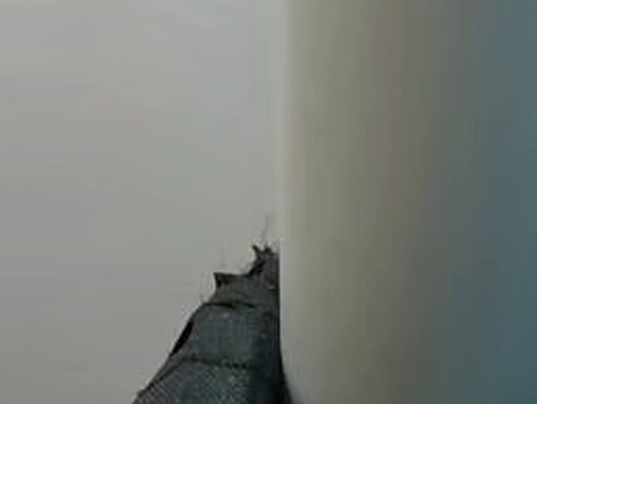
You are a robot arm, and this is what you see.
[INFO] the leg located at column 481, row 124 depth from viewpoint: 0.060 m
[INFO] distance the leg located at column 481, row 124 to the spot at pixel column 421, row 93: 0.005 m
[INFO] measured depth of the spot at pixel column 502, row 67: 0.059 m
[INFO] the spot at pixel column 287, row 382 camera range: 0.075 m
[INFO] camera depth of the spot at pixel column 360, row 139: 0.064 m
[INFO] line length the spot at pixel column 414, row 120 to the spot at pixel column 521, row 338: 0.018 m
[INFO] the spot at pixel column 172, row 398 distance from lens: 0.071 m
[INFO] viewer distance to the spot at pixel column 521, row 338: 0.064 m
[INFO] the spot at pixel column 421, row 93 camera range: 0.061 m
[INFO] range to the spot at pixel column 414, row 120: 0.061 m
